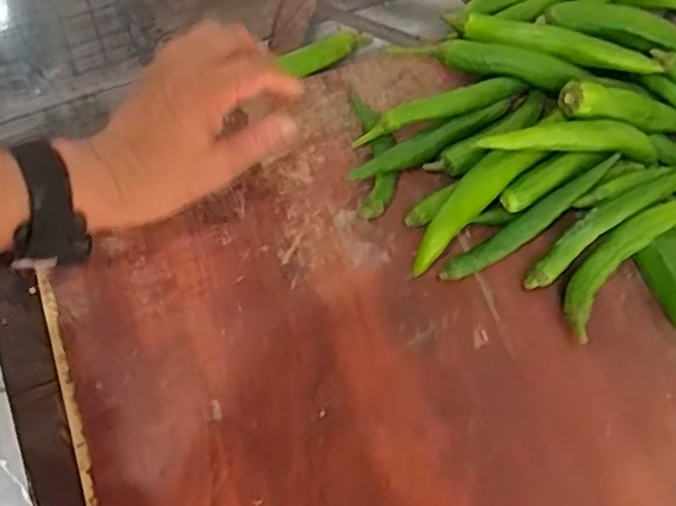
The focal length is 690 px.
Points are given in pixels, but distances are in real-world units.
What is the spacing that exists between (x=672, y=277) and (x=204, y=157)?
11.79 inches

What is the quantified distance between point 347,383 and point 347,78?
229 mm

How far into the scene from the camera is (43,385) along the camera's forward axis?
437 mm

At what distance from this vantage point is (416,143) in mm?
460

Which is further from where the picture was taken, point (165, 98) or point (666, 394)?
point (666, 394)

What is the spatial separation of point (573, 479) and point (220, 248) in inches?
10.49

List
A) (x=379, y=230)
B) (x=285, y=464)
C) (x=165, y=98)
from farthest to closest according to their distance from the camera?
(x=379, y=230) → (x=285, y=464) → (x=165, y=98)

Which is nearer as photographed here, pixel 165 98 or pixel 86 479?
pixel 165 98

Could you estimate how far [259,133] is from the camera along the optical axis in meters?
0.41

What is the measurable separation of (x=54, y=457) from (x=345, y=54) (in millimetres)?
344

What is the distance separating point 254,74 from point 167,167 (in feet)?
0.25

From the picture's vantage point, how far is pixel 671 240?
0.44m

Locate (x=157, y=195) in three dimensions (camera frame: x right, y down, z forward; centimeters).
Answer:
(-10.0, -3.2, 38.1)

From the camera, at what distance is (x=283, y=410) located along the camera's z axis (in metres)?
0.42

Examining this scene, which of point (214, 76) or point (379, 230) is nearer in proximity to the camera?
point (214, 76)

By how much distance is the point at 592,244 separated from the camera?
44.1cm

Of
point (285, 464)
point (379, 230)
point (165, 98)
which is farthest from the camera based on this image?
point (379, 230)

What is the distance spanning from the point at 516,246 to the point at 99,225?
25.8 centimetres

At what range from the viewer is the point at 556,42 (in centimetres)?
47.6

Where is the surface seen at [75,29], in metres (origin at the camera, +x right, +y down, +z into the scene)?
(-0.203, -0.173, 0.530)

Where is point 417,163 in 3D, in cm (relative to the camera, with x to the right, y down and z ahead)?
(5.4, -6.1, 46.7)

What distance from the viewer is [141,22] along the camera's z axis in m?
0.54

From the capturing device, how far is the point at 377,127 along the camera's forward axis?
475 mm
